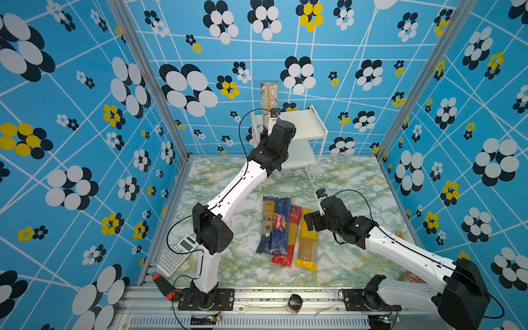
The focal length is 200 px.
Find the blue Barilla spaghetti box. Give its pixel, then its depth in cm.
(282, 206), 95.1 cm
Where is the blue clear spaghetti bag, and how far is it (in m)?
(264, 246), 0.849 m
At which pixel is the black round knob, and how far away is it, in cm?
(295, 302), 65.5 cm
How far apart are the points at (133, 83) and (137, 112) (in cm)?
11.2
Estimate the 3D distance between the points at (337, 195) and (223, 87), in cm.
77.6
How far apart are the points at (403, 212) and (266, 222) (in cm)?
71.0
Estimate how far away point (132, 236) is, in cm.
81.2
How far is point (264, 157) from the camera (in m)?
0.572
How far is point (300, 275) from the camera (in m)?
0.805
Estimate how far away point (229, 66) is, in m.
0.875
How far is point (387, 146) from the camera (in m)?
1.173
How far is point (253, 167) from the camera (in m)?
0.557
